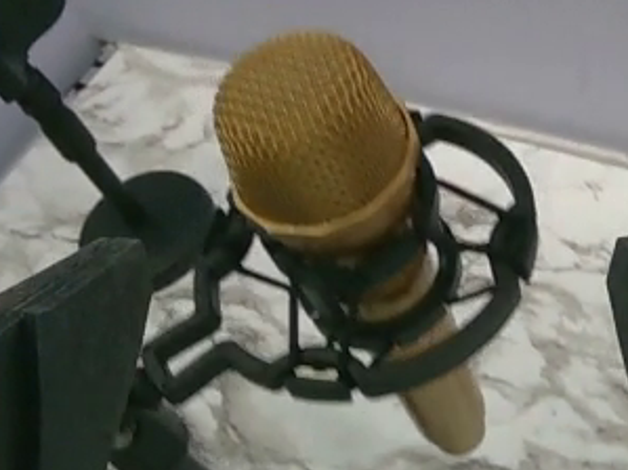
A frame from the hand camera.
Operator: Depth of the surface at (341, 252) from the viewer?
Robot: The surface at (341, 252) has a depth from the camera of 0.216 m.
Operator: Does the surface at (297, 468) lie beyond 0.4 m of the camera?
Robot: Yes.
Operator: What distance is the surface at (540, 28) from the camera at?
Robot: The camera is separated from the surface at (540, 28) by 0.526 m.
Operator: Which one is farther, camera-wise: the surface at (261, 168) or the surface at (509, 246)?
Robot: Between the surface at (261, 168) and the surface at (509, 246), the object deeper in the scene is the surface at (509, 246).
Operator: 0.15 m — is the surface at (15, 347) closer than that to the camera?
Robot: Yes.
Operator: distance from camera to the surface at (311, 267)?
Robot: The range from the camera to the surface at (311, 267) is 0.223 m.
